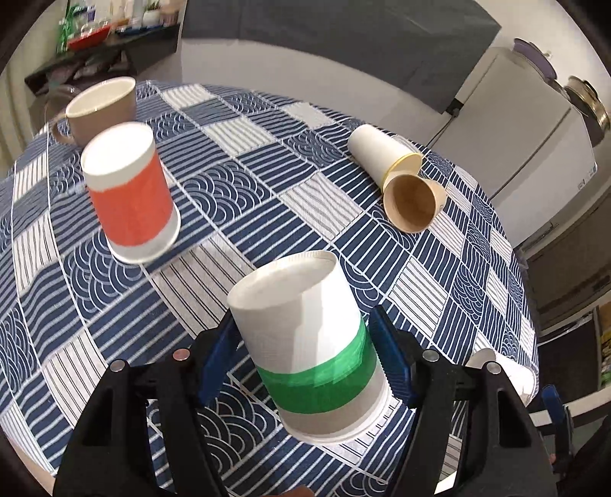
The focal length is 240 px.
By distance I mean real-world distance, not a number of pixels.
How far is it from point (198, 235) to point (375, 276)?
6.78 inches

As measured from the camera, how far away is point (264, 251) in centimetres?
20.3

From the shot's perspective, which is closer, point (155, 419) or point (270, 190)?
point (155, 419)

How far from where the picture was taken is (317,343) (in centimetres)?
8.2

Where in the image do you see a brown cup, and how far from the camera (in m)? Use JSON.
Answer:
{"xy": [412, 207], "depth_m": 0.278}

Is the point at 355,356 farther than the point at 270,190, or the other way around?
the point at 270,190

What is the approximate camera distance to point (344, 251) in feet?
0.759

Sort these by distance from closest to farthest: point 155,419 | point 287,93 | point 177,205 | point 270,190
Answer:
point 155,419
point 177,205
point 270,190
point 287,93

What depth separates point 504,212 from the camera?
615 mm

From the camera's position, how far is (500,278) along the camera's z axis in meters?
0.325

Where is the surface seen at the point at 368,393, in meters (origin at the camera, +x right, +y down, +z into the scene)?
(0.030, 0.068, 0.093)

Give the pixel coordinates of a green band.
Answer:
[319,386]

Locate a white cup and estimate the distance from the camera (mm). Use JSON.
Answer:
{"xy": [382, 157], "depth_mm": 264}

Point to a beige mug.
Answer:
(101, 109)

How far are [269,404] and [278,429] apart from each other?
2.1cm

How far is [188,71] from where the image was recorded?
66.5 centimetres

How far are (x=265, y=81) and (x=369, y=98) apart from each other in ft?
1.401

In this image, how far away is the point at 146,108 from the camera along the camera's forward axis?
0.832 feet

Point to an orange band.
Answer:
(132, 199)

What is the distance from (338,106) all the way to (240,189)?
2.795ft

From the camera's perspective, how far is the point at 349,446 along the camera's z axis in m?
0.136

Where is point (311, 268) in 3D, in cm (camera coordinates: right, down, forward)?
(0.3, 0.8, 10.0)
